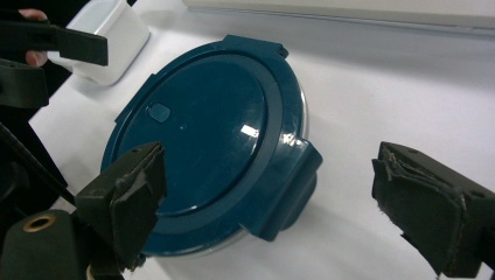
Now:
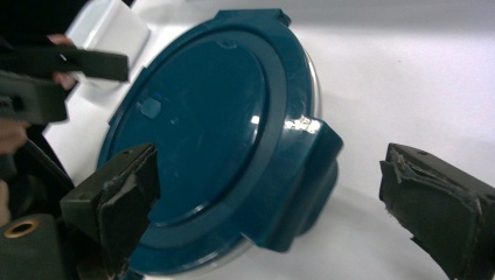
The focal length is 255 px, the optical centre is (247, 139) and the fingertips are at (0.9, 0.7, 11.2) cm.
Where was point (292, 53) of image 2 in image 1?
[289, 83]
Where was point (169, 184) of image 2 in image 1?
[176, 182]
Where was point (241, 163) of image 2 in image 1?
[241, 169]
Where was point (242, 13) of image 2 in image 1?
[247, 41]
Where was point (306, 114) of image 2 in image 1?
[296, 135]
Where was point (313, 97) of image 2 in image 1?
[303, 122]
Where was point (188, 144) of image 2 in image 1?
[195, 148]
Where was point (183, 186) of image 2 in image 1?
[189, 184]
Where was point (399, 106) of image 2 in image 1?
[370, 132]
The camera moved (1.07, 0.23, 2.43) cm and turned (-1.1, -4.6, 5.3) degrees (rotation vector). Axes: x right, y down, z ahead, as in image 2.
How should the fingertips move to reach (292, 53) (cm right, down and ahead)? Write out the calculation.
Same point in image 1: (289, 83)
Lens distortion: small
Without the rotation = (289, 83) rotated by (1.1, 4.6, -5.3) degrees = (305, 72)
Disparity in y = 72 - 53 = 19 px
Pixels from centre = 72 - 139 = -67 px
Depth = (focal length * move down - pixels from centre * move ahead) / disparity = (255 * 0.23 - (-67) * 2.43) / 19 = (58.65 - (-162.81)) / 19 = 221.46 / 19 = 11.7 cm
Right of the camera = (x - centre x) * depth / focal length = (292 - 247) * 11.7 / 255 = 2.1 cm
Down from the camera = (y - centre y) * depth / focal length = (53 - 139) * 11.7 / 255 = -3.9 cm
From the fingertips = (right, down, depth) - fingertips = (2.1, -3.9, 11.7) - (0.9, 0.7, 11.2) = (1.2, -4.6, 0.5) cm
Between the fingers? no
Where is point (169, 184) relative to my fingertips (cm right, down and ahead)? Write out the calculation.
Same point in image 1: (176, 182)
Lens distortion: small
Without the rotation = (176, 182) rotated by (1.1, 4.6, -5.3) degrees = (202, 182)
Disparity in x = 202 - 169 = 33 px
Pixels from centre = 202 - 247 = -45 px
Depth = (focal length * move right - pixels from centre * move ahead) / disparity = (255 * 1.07 - (-45) * 2.43) / 33 = (272.85 - (-109.35)) / 33 = 382.2 / 33 = 11.6 cm
Right of the camera = (x - centre x) * depth / focal length = (169 - 247) * 11.6 / 255 = -3.5 cm
Down from the camera = (y - centre y) * depth / focal length = (184 - 139) * 11.6 / 255 = 2.0 cm
From the fingertips = (right, down, depth) - fingertips = (-3.5, 2.0, 11.6) - (0.9, 0.7, 11.2) = (-4.4, 1.3, 0.4) cm
Between the fingers? maybe
